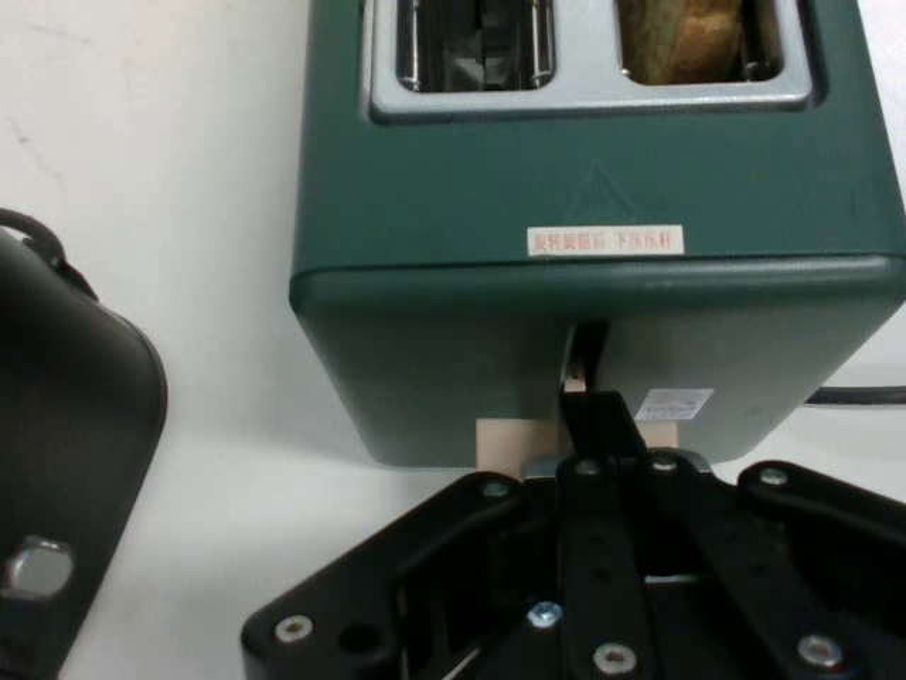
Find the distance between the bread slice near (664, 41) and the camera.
8.2 inches
